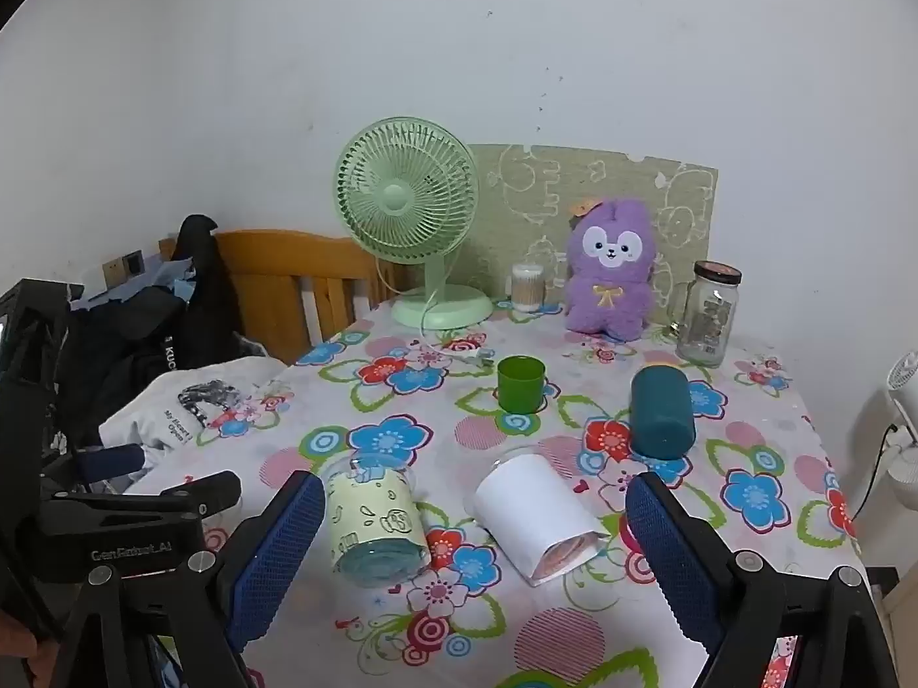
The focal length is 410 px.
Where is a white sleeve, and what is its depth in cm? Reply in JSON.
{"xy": [535, 518], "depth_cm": 23.9}
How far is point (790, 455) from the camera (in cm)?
34.5
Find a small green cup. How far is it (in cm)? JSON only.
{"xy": [520, 382], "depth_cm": 41.6}
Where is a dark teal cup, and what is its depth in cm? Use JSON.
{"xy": [662, 412], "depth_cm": 34.9}
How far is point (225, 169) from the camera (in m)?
0.840
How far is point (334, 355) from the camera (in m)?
0.564
